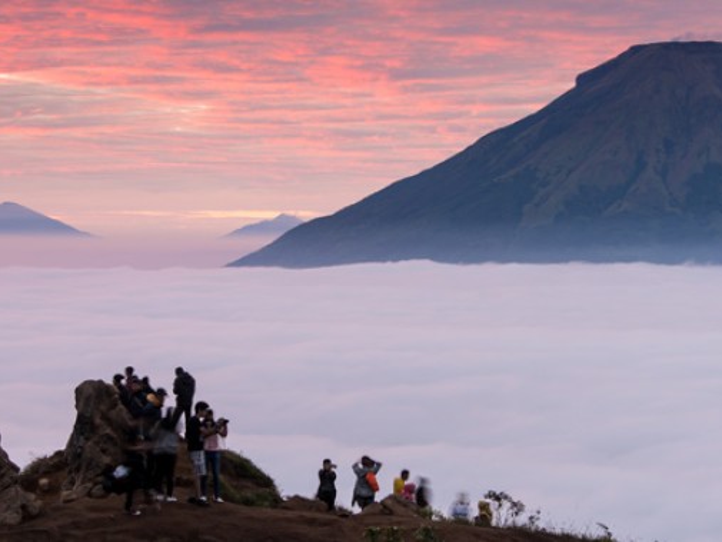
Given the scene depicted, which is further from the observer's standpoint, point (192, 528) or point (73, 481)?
point (73, 481)

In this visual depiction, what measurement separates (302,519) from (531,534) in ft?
17.4

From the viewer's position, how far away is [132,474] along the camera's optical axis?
1067 inches

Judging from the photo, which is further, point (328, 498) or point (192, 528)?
point (328, 498)

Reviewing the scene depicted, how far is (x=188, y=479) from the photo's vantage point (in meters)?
32.1

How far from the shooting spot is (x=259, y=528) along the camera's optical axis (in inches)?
1044

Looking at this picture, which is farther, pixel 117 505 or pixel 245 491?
pixel 245 491

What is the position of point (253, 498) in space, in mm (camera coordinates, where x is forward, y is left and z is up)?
(32707, 2598, -5505)

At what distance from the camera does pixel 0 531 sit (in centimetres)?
2527

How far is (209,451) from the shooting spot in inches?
1102

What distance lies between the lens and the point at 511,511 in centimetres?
3514

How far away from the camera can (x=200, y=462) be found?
27.7m

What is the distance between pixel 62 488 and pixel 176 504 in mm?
4408

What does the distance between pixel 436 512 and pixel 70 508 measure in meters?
9.61

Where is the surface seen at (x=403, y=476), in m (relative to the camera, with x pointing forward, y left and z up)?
(33.74, -1.07, -5.13)

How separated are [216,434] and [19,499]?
4106 mm

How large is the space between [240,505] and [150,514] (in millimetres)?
3339

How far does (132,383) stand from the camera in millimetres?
30892

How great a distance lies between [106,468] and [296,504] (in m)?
4.90

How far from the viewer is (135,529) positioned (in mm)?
25706

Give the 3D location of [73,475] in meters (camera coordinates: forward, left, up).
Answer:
(30.79, 6.57, -4.67)
